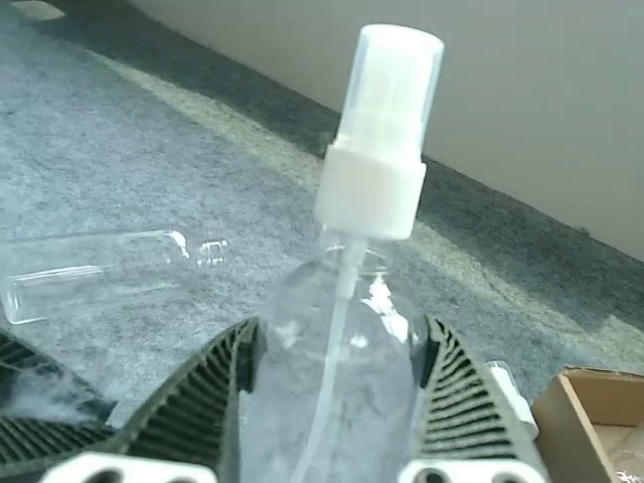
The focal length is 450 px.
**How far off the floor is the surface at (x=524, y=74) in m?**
0.105 metres

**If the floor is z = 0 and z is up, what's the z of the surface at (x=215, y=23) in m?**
0.031 metres

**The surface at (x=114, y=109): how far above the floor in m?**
0.000 metres

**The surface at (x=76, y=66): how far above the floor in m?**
0.000 metres

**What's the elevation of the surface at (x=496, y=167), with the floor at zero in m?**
0.020 metres

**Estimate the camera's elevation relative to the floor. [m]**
0.207 metres

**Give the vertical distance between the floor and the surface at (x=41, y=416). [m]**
0.085 metres

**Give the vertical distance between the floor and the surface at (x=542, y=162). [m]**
0.043 metres

